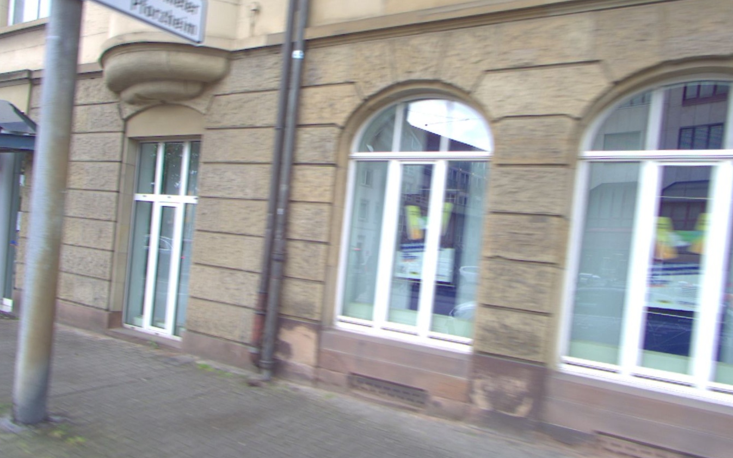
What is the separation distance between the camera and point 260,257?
5.78m

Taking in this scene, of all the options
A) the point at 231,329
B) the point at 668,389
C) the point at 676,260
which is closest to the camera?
the point at 668,389

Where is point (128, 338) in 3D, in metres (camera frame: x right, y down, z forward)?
(-3.09, 1.35, 6.73)

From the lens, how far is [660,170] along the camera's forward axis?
14.0ft

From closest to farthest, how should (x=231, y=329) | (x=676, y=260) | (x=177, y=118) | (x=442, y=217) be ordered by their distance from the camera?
(x=676, y=260) < (x=442, y=217) < (x=231, y=329) < (x=177, y=118)

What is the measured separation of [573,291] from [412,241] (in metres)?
1.71

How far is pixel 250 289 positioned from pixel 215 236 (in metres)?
0.80

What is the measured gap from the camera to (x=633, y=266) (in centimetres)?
419

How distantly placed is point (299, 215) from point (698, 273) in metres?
3.59

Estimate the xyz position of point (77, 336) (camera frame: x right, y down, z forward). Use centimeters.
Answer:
(-376, 135, 674)

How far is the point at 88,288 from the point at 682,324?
700cm

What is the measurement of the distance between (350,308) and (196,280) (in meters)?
1.96

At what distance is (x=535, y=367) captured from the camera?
168 inches

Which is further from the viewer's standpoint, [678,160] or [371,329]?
[371,329]

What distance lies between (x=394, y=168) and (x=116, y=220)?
403 centimetres

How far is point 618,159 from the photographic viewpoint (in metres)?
4.38

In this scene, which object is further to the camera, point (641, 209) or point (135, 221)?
point (135, 221)

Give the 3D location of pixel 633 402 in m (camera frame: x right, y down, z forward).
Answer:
(1.97, 1.24, 3.97)

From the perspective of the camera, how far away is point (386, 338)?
5184 millimetres

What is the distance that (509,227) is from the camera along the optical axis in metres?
4.51

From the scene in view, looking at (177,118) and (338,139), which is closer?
(338,139)

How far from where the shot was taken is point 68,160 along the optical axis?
3.76m

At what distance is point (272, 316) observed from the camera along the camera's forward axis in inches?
214
